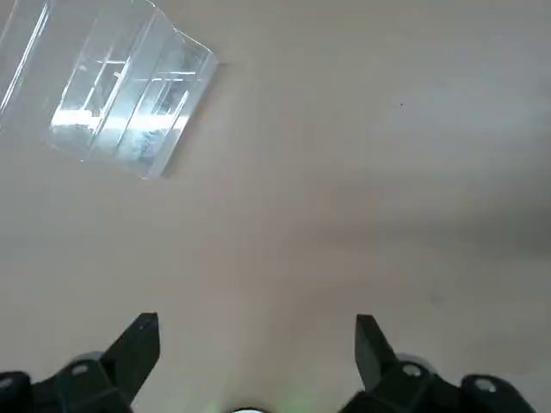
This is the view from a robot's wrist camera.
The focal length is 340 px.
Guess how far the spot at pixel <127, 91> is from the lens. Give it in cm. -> The spot at pixel <127, 91> sits about 54.9 cm away.
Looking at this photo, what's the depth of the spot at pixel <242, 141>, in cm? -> Its depth is about 61.6 cm.
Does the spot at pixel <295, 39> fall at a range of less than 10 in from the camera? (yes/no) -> No
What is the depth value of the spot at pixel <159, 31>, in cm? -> Around 54.9 cm.
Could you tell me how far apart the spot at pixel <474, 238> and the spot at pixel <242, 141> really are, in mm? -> ~496 mm
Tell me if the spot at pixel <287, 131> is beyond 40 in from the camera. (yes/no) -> No
